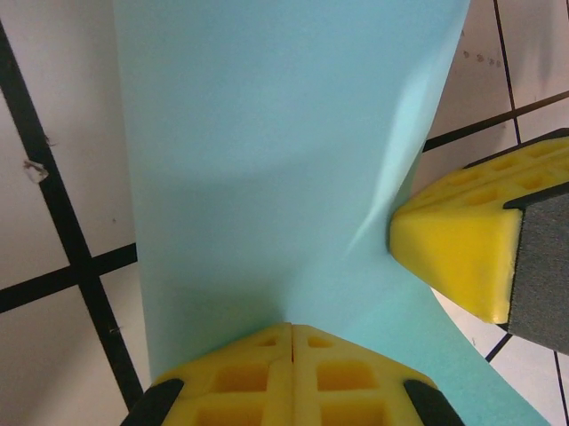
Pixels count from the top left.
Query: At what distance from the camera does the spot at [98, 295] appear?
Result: Depth: 7 cm.
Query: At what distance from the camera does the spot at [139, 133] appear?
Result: Depth: 7 cm.
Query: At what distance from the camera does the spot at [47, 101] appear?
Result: Depth: 7 cm.
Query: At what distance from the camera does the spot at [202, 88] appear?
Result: Depth: 7 cm.
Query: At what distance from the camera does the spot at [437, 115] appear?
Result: Depth: 14 cm.
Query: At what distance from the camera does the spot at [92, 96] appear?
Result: Depth: 7 cm.
